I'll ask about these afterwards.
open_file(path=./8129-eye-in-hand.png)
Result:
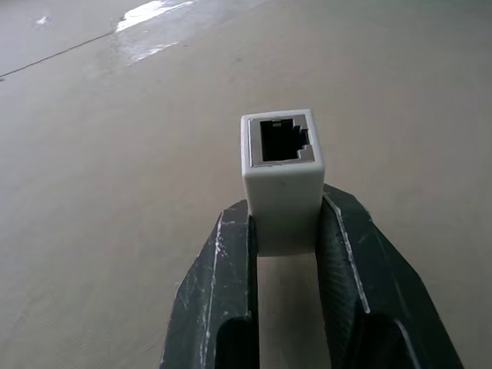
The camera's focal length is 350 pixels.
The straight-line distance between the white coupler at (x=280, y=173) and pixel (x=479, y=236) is 0.069 metres.
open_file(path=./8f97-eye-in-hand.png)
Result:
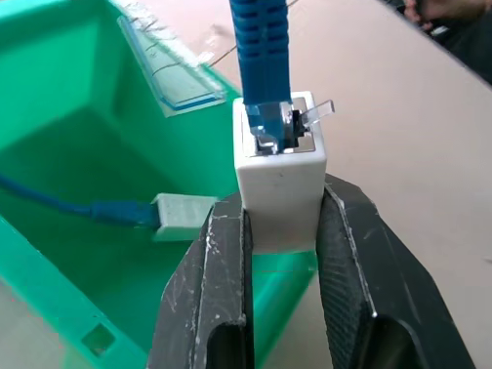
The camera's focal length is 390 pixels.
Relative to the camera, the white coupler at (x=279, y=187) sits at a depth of 0.080 metres.
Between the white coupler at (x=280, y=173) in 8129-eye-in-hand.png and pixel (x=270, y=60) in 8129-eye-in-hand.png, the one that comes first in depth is the white coupler at (x=280, y=173) in 8129-eye-in-hand.png.
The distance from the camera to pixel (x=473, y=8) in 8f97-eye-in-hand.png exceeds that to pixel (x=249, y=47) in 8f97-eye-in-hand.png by 0.868 metres.
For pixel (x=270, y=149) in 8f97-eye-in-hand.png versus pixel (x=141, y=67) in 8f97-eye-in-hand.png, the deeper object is pixel (x=141, y=67) in 8f97-eye-in-hand.png.
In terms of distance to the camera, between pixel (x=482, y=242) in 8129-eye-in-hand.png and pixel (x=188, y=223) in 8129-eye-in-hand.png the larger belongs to pixel (x=188, y=223) in 8129-eye-in-hand.png.
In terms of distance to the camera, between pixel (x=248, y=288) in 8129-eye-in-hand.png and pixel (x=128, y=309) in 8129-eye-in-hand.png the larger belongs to pixel (x=128, y=309) in 8129-eye-in-hand.png.
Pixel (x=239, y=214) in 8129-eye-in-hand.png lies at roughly 0.083 metres from the camera.
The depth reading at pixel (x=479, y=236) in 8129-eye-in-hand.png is 0.102 metres.
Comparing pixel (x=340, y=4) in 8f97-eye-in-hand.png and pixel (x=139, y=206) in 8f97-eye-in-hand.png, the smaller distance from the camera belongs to pixel (x=139, y=206) in 8f97-eye-in-hand.png.
